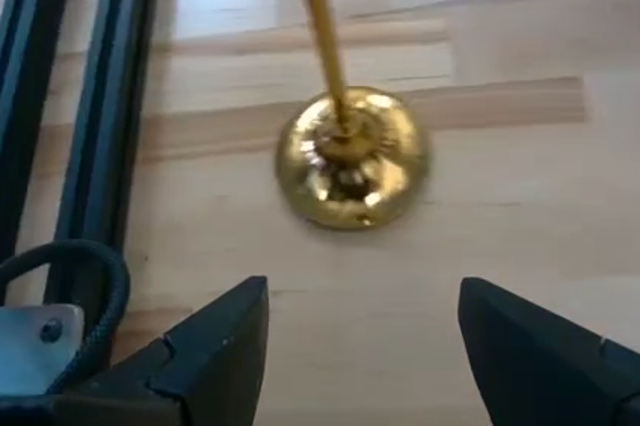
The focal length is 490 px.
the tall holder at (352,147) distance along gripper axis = 9.9cm
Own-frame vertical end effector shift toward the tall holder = up
